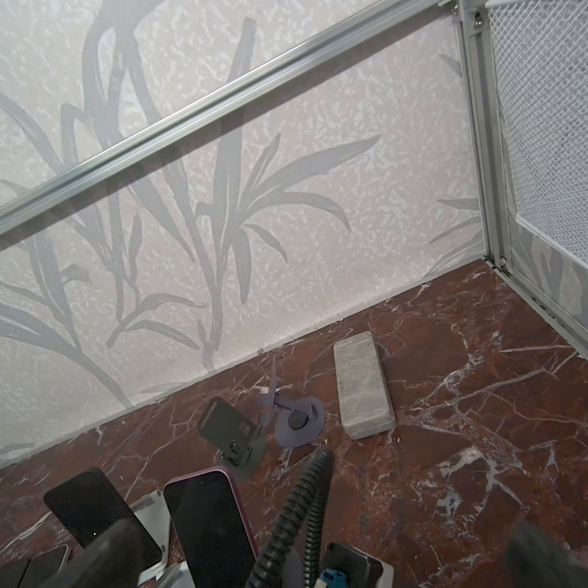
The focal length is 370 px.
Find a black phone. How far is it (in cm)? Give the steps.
Location: (87, 505)
Edges: (80, 544), (129, 506)
Span in pixels = √((129 - 80)² + (544 - 506)²) = 62 px
Actual span ≈ 7.6 cm
Distance from the camera = focal length · actual span / span in pixels = 370 · 7.6 / 62 = 45.4 cm
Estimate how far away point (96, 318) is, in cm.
68.4
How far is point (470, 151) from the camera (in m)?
0.60
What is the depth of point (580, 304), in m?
0.52
